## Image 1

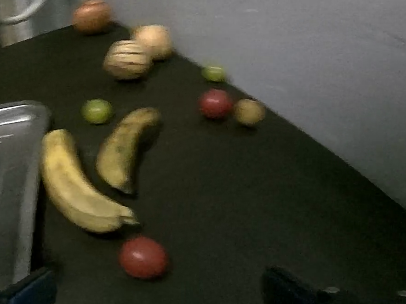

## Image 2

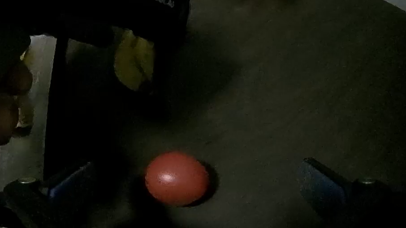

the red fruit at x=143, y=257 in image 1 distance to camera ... 22.4 cm
